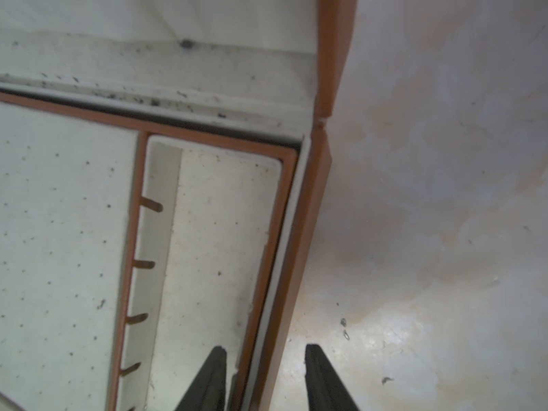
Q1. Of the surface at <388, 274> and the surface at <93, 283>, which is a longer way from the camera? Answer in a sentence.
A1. The more distant is the surface at <388, 274>.

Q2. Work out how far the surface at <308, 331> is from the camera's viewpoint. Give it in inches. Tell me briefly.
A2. Roughly 5.3 in from the viewpoint.

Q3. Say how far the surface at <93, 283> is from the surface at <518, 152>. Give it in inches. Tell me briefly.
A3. 8.0 in

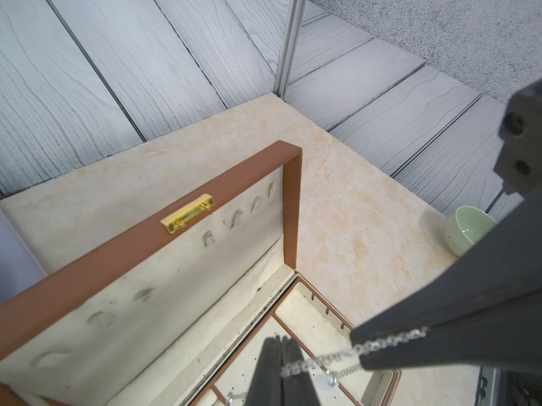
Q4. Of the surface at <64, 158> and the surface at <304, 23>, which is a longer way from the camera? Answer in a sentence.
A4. The more distant is the surface at <304, 23>.

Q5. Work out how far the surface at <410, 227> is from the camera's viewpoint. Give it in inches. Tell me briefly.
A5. Roughly 19.1 in from the viewpoint.

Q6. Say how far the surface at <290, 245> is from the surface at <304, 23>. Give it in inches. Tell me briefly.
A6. 22.3 in

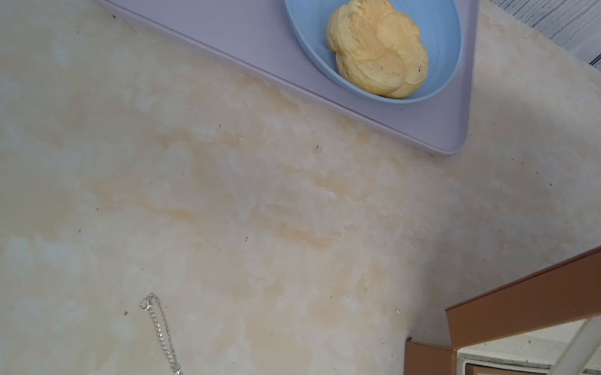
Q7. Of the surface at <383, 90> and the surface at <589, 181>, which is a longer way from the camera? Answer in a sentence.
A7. The more distant is the surface at <589, 181>.

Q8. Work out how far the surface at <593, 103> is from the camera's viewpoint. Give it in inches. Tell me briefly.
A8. Roughly 17.3 in from the viewpoint.

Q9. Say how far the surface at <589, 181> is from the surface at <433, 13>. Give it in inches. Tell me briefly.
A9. 11.0 in

